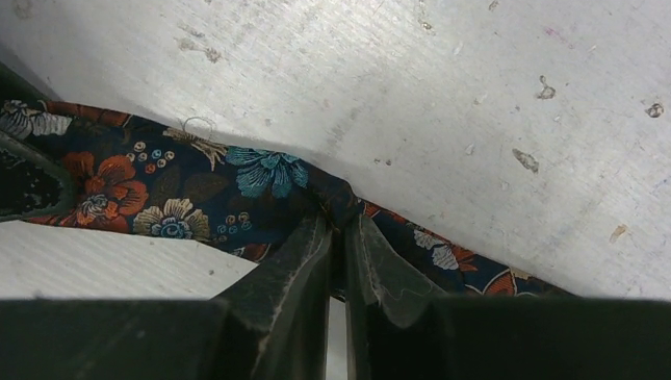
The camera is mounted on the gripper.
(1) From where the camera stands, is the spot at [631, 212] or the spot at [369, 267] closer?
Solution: The spot at [369, 267].
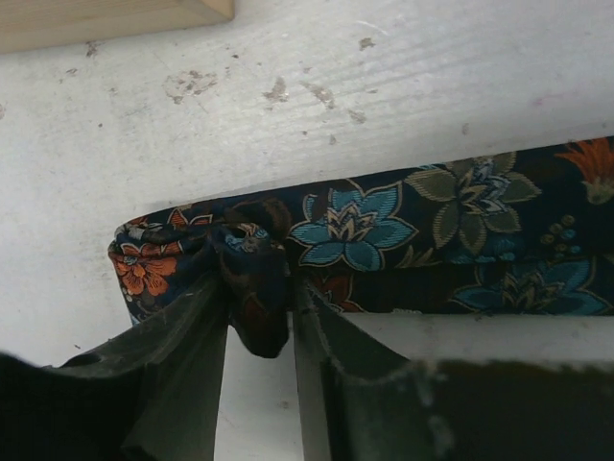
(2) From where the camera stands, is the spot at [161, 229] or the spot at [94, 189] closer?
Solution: The spot at [161, 229].
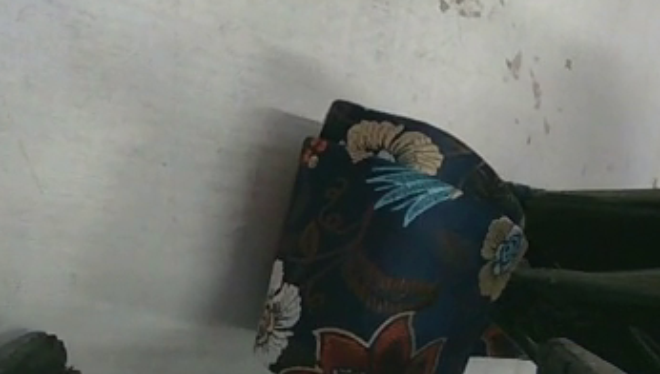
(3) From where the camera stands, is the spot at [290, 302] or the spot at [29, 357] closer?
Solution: The spot at [29, 357].
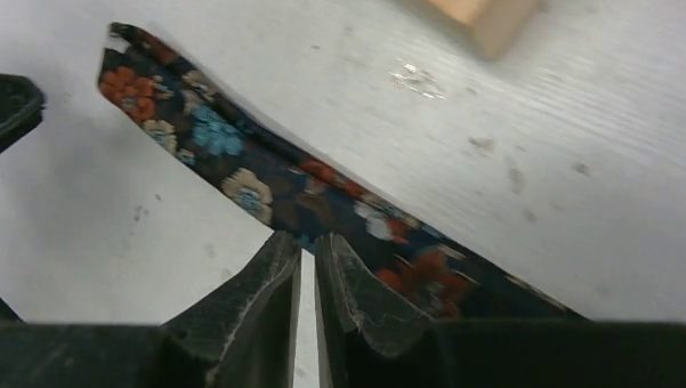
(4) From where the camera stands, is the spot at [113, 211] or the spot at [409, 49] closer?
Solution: The spot at [409, 49].
